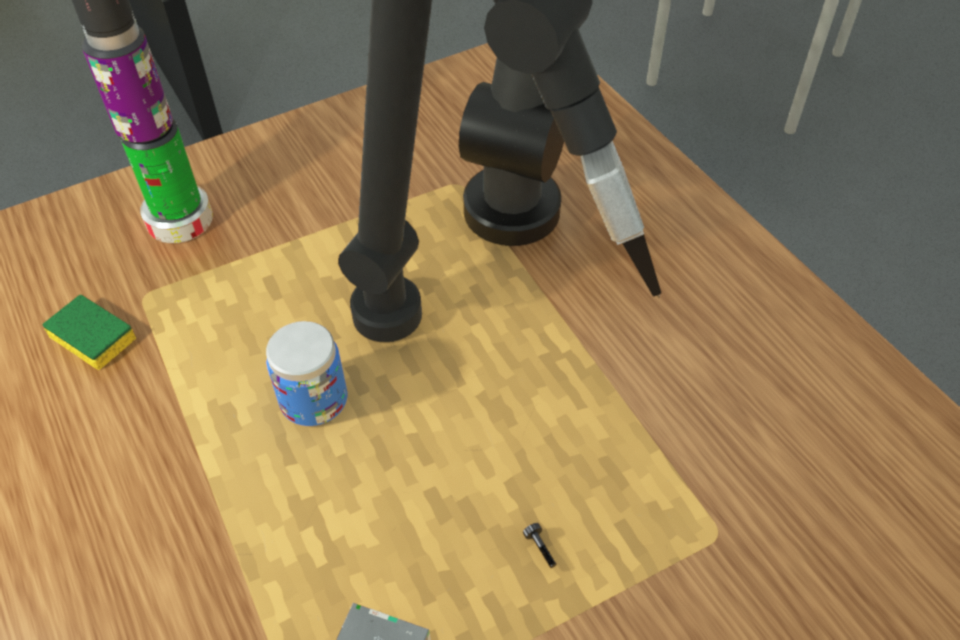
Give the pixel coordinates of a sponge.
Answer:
(89, 331)

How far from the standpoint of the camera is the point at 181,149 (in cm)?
109.2

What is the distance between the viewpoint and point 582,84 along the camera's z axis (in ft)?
2.398

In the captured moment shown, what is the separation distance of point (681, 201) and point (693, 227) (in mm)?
49

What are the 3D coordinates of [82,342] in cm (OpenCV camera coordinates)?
(-45.2, 2.6, 104.0)

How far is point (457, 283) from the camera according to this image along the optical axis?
1.125 metres

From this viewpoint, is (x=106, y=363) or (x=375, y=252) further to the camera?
(x=106, y=363)

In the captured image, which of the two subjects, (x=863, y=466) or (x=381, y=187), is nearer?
(x=381, y=187)

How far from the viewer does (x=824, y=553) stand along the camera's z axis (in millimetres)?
900

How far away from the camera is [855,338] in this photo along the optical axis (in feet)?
3.506

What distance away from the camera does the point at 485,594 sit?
87.5cm

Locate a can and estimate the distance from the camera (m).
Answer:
(130, 90), 0.996 m

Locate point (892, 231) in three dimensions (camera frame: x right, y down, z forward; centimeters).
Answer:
(93.5, -20.1, 207.2)

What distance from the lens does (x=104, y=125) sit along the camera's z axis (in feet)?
7.626

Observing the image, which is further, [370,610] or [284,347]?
[284,347]

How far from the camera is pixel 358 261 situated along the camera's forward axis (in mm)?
974

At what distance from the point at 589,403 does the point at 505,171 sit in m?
0.299

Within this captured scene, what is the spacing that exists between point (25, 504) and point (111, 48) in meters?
0.482

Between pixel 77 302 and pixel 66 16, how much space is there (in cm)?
191.6
